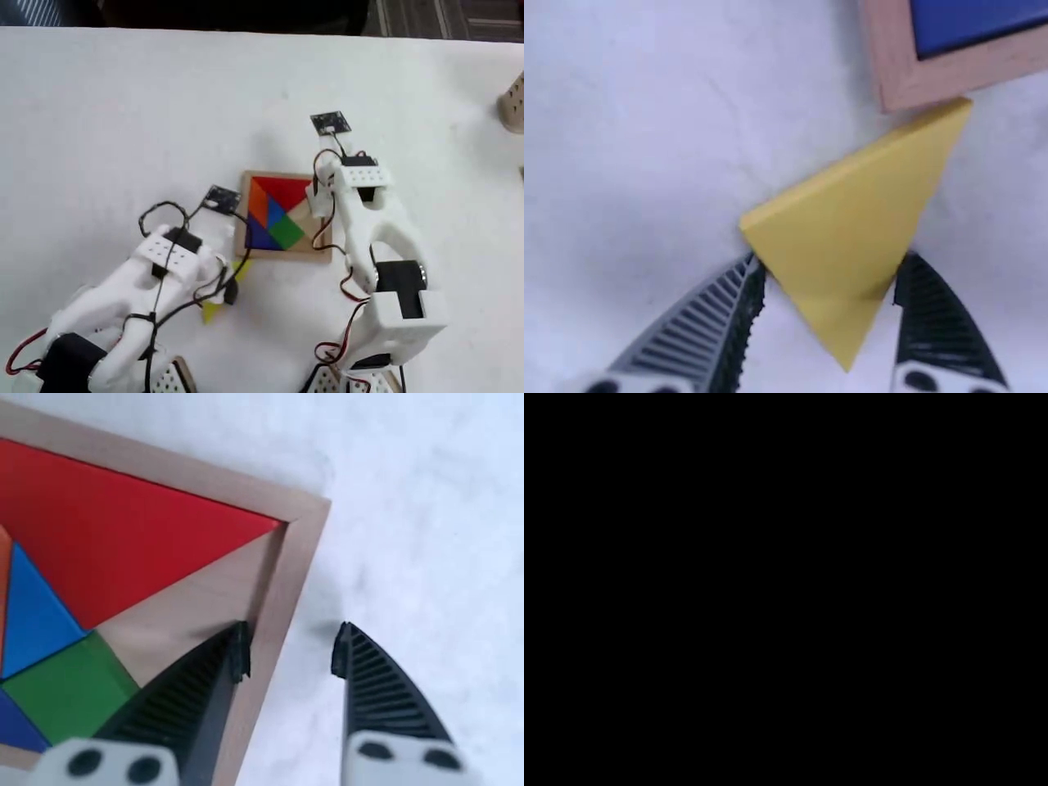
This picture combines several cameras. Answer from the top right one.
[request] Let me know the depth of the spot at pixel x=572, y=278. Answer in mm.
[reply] 122 millimeters, roughly.
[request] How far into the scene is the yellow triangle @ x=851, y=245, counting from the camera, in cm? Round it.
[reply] Estimated at 11 centimeters.
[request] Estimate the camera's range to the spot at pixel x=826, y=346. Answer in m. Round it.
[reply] It's 0.13 meters away.
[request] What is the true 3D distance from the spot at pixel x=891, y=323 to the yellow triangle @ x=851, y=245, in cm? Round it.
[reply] Close to 4 centimeters.
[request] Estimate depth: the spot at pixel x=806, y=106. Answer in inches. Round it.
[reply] I'd estimate 4 inches.
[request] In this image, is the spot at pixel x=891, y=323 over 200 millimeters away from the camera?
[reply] no
